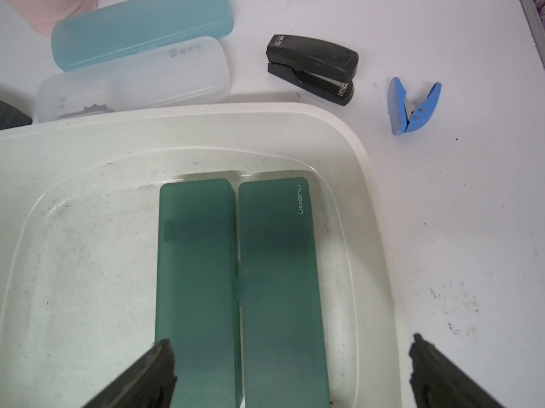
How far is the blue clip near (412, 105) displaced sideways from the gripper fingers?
Best guess: 134 mm right.
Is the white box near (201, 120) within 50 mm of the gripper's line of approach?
no
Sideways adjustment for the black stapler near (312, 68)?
Roughly 25 mm right.
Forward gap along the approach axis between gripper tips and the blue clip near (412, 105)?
Estimated 225 mm.
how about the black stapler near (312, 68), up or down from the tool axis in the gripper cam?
Move up in the image.
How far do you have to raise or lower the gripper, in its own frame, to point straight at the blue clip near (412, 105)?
Shift 70 mm up.
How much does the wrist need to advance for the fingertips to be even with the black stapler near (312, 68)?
Still 237 mm.
